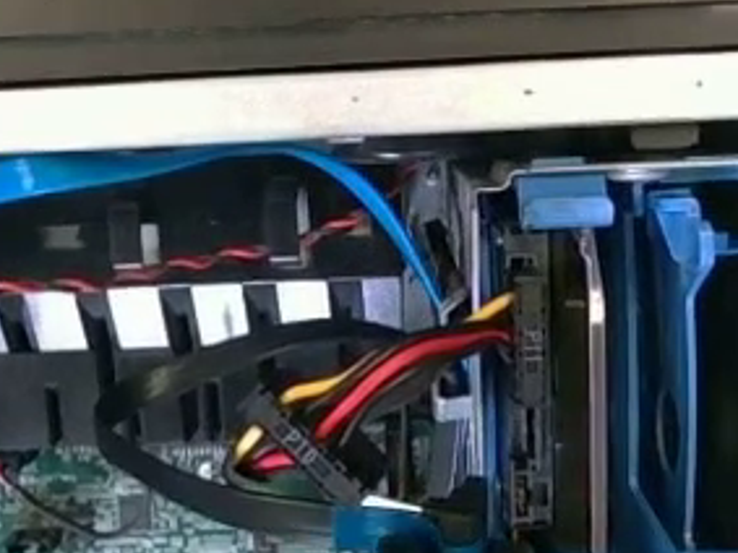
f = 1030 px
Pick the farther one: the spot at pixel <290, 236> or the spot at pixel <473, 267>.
The spot at pixel <290, 236>
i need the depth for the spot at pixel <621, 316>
9.1 inches
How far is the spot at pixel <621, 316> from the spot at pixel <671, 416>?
1.0 inches
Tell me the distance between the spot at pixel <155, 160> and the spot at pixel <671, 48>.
3.6 inches
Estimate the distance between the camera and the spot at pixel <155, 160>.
7.4 inches
